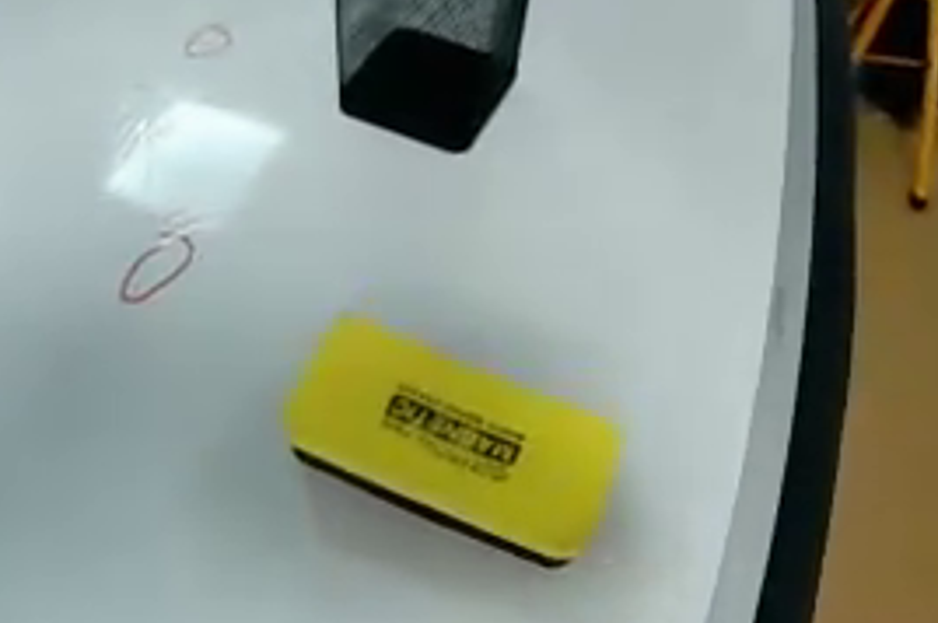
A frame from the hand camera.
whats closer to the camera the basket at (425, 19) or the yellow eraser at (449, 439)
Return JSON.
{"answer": "yellow eraser"}

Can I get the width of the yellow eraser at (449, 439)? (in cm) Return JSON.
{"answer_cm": 5.2}

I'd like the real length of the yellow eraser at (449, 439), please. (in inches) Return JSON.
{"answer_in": 4.3}

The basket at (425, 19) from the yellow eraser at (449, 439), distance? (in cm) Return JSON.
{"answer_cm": 17.0}

